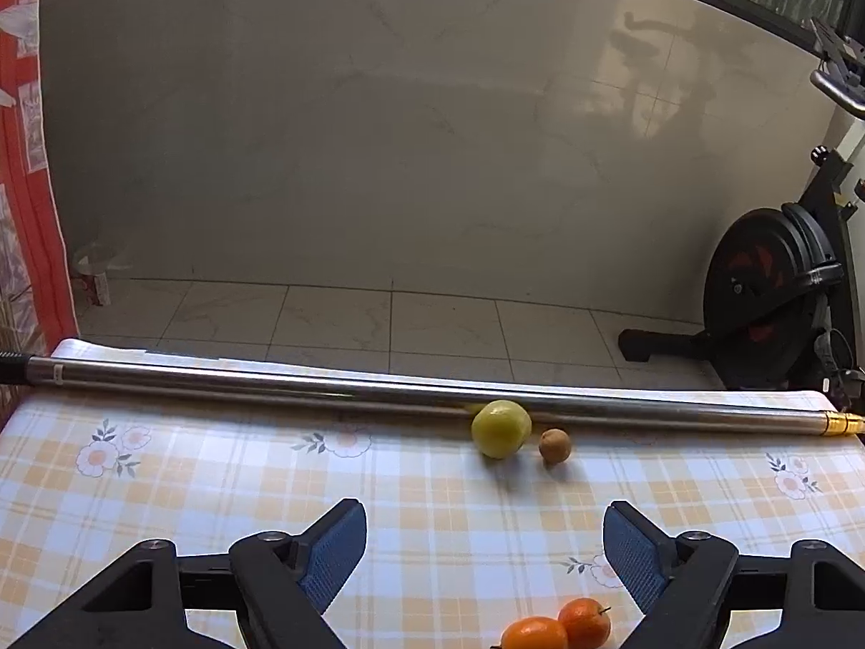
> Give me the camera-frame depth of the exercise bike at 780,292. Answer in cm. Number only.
111.3
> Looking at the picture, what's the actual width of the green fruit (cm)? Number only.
4.7
